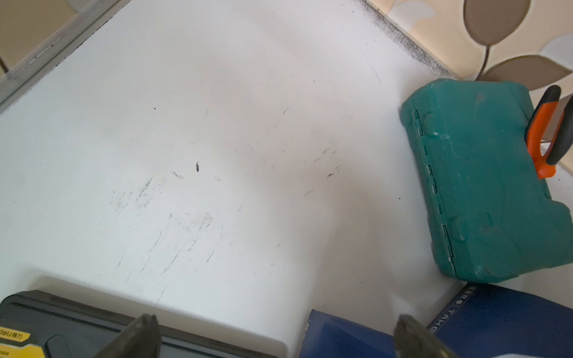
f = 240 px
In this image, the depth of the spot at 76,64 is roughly 0.26 metres.
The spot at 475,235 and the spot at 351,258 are 0.14 metres apart.
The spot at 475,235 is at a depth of 0.28 metres.
